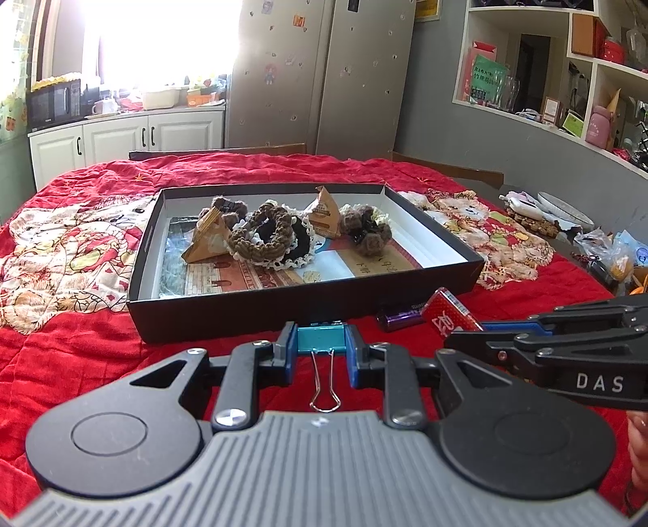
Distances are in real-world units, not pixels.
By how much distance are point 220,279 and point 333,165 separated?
0.441m

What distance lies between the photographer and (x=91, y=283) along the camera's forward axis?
8.76 inches

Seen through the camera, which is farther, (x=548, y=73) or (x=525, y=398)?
(x=548, y=73)

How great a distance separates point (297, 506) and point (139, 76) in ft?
7.748

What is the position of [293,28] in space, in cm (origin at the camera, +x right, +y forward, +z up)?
(-13.0, 109.8, 106.1)

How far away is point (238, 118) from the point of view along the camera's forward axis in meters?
1.269

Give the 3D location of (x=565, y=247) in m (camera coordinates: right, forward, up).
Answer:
(0.552, 0.514, 0.024)

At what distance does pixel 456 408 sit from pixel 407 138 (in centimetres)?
171.4

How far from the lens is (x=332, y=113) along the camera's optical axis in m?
1.390

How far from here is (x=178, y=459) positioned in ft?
0.137

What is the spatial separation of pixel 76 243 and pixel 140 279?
16.8 cm

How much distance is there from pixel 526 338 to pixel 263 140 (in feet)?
4.723

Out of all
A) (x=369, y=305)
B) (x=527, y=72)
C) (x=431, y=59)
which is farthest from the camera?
(x=527, y=72)

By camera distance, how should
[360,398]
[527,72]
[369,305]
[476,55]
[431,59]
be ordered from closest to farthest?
1. [360,398]
2. [369,305]
3. [476,55]
4. [431,59]
5. [527,72]

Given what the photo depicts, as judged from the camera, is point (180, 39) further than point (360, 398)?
Yes

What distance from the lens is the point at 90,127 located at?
1257mm

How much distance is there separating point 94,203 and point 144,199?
0.296ft

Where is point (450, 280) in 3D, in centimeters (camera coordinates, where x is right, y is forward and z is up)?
(12.1, 26.5, -2.1)

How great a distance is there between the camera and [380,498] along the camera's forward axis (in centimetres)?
3.6

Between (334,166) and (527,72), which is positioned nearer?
(334,166)

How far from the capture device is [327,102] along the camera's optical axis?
1.353 metres

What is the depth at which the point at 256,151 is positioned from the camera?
713mm

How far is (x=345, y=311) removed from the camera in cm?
23.3
